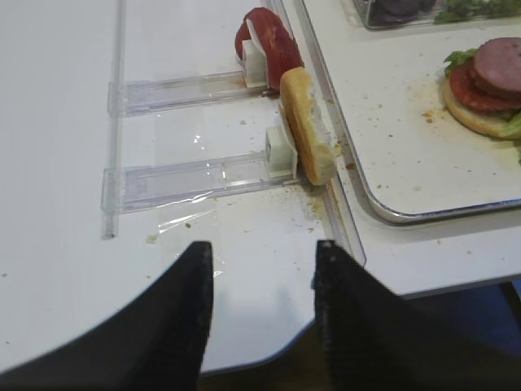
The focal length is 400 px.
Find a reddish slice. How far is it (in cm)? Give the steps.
Location: (470, 97)
Edge pixels: (452, 70), (501, 109)
Size in pixels = √((501 − 452)² + (109 − 70)²) = 63 px
Actual size ≈ 5.4 cm
Depth = focal length × actual size / size in pixels = 400 × 5.4 / 63 = 34.3 cm
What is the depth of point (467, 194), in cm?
31.4
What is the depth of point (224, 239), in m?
0.299
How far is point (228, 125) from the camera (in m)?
0.360
